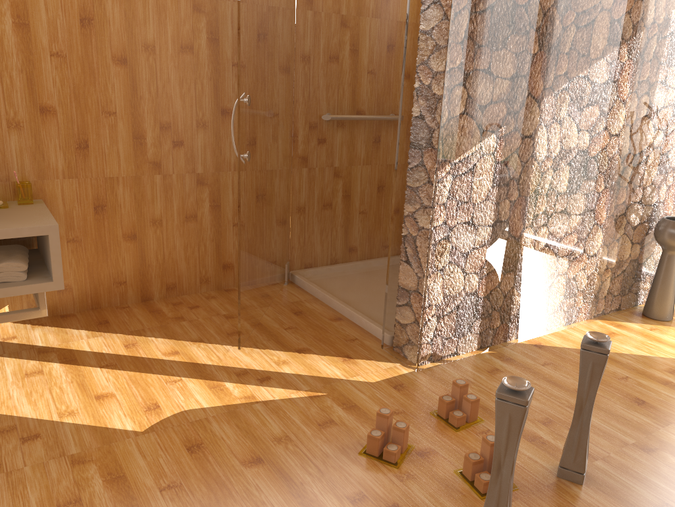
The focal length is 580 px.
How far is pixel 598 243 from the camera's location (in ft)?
9.54

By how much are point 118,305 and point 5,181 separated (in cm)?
79

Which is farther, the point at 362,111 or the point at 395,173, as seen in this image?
the point at 362,111

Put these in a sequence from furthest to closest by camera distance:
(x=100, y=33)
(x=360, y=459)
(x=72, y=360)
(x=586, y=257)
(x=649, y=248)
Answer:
1. (x=649, y=248)
2. (x=586, y=257)
3. (x=100, y=33)
4. (x=72, y=360)
5. (x=360, y=459)

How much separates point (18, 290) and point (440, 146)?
1.69 metres

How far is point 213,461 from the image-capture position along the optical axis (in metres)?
1.83

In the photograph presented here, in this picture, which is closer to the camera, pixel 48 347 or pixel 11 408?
pixel 11 408

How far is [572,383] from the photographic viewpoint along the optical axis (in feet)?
7.94

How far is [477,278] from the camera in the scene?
249 centimetres

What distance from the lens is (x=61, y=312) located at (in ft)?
9.28

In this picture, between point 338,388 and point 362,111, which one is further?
point 362,111

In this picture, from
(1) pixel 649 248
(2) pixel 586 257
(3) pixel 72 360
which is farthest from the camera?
(1) pixel 649 248

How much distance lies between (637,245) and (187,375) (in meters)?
2.39

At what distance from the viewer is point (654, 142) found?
2.93 m

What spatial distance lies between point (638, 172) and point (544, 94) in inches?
34.3

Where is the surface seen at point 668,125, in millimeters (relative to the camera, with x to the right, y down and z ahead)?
(1676, -646, 2958)

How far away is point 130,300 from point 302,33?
166 cm

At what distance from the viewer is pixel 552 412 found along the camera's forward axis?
7.19ft

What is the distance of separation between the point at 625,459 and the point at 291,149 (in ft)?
7.07

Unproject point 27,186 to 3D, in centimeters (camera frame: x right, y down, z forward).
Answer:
(-133, -29, 251)

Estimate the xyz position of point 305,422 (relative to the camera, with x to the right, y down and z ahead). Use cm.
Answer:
(-11, 59, 205)

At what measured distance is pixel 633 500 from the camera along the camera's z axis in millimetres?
1743

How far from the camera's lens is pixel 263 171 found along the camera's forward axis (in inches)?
104
